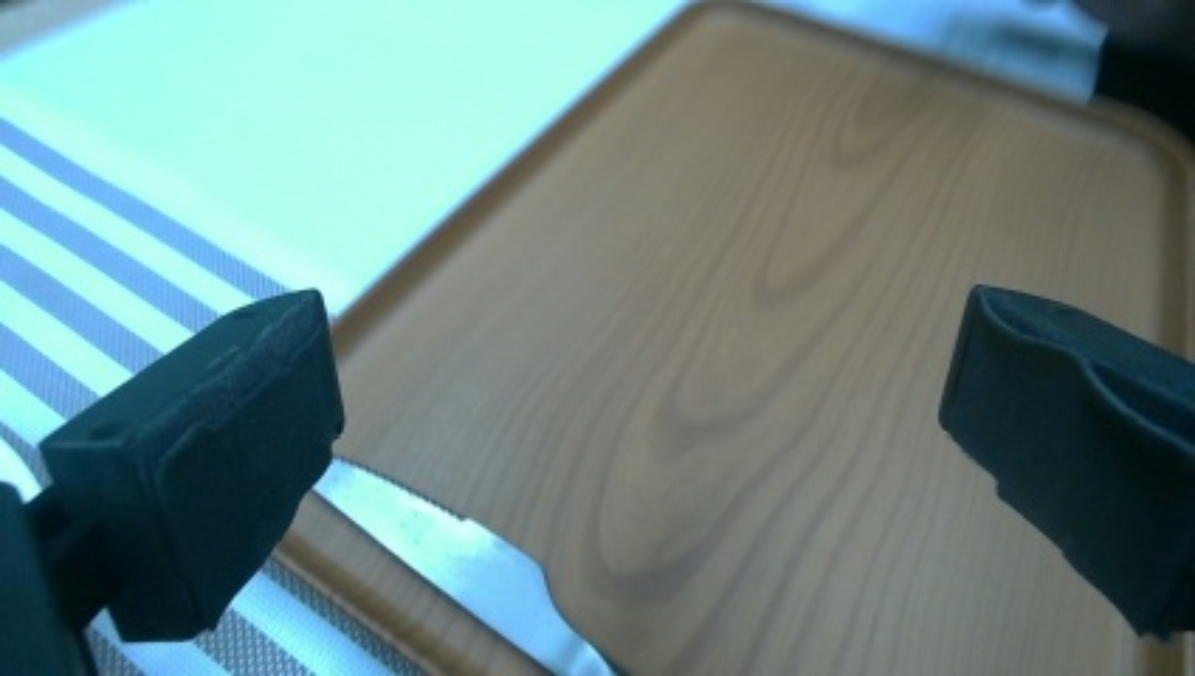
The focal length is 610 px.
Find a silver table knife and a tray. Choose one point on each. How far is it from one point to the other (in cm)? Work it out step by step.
Silver table knife: at (474, 567), depth: about 17.6 cm
Tray: at (644, 359), depth: about 22.3 cm
Difference in the image plane: about 7.9 cm
Depth difference = 22.3 - 17.6 = 4.7 cm
Distance = sqrt(difference in the image plane^2 + depth difference^2) = sqrt(7.9^2 + 4.7^2) = 9.2 cm
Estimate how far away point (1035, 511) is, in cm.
7.1
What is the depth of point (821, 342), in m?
0.232
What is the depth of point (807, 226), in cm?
26.8
